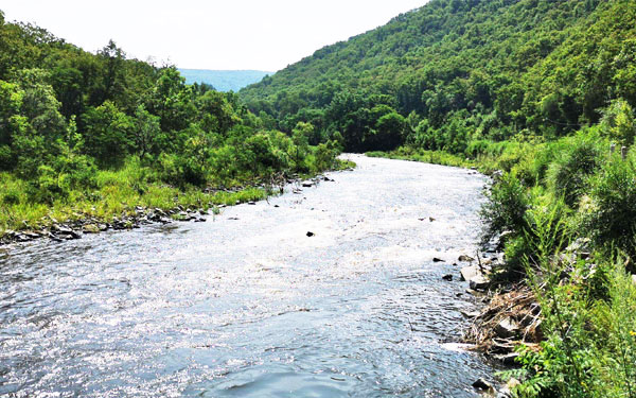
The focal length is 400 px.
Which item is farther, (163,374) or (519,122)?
(519,122)

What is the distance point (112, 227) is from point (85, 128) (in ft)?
76.8

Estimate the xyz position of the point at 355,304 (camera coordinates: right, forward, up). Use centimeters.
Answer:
(111, 1170, -309)

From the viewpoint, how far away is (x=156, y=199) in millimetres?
27531

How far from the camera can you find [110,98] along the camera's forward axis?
4694 cm

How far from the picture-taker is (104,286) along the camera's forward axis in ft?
43.0

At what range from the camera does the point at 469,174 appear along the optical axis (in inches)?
1994

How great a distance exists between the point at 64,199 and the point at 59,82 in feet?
78.3

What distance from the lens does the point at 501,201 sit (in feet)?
41.9

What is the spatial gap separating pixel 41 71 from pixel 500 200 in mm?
40539

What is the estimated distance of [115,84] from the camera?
47344 millimetres

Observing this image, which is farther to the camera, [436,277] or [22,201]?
[22,201]

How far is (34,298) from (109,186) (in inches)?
703

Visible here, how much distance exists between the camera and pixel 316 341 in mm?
9453

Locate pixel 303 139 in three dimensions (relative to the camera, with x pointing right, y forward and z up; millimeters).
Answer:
(-2076, 57719, 8612)

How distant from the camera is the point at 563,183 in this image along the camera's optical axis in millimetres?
16297

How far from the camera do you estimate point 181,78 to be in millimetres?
53188

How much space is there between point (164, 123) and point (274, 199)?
24.4 meters

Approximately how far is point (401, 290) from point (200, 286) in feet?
21.6

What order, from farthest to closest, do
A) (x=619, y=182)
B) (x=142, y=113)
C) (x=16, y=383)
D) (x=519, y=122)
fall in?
(x=519, y=122), (x=142, y=113), (x=619, y=182), (x=16, y=383)

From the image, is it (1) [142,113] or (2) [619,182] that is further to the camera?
(1) [142,113]

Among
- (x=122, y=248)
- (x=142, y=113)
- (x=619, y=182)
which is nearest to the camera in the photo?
(x=619, y=182)

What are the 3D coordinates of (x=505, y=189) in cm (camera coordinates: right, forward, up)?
(596, 1267, 30)
